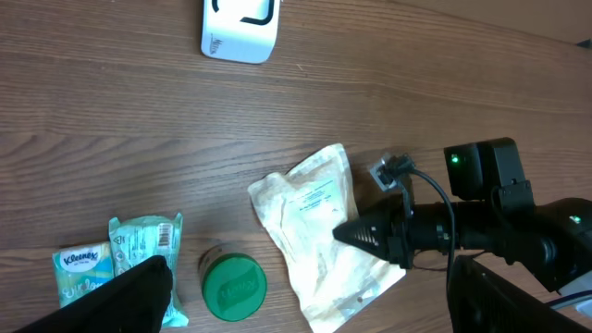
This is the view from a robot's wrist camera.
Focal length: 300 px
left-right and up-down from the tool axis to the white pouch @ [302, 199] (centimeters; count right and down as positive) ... [0.7, 14.0]
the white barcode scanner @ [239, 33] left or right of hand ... left
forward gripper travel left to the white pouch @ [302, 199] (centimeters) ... 26.7
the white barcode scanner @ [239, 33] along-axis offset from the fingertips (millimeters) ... 318
